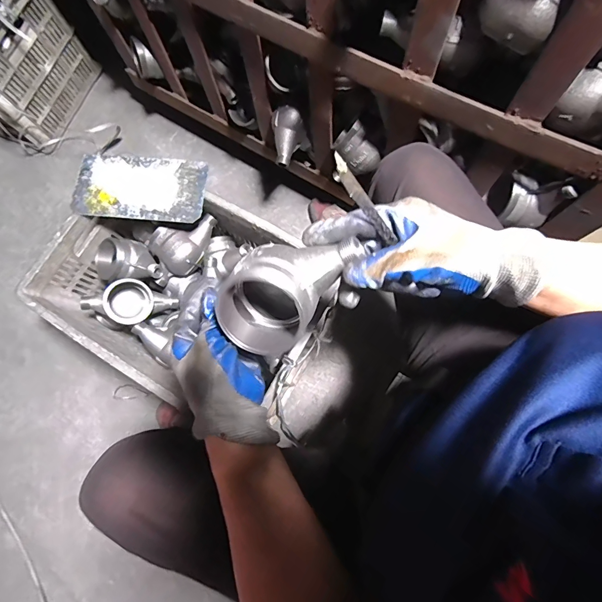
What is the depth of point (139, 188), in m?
0.648
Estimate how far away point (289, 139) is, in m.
0.670
